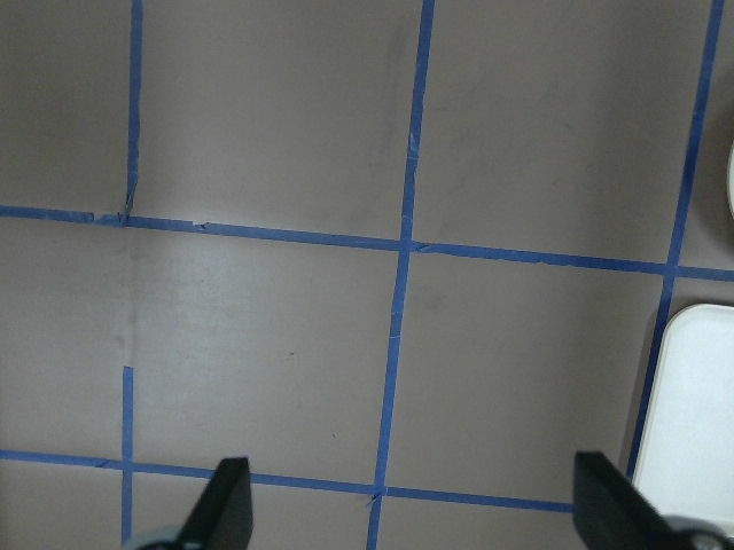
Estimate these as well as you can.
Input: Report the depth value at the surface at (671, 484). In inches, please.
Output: Roughly 20.0 inches.
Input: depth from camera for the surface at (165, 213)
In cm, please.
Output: It's about 47.7 centimeters away.
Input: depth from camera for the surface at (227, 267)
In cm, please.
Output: 48.4 centimeters from the camera.
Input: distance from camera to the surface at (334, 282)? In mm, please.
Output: Approximately 485 millimeters.
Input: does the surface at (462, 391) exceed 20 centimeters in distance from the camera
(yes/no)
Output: Yes.
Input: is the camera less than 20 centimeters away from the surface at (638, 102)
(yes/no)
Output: No.
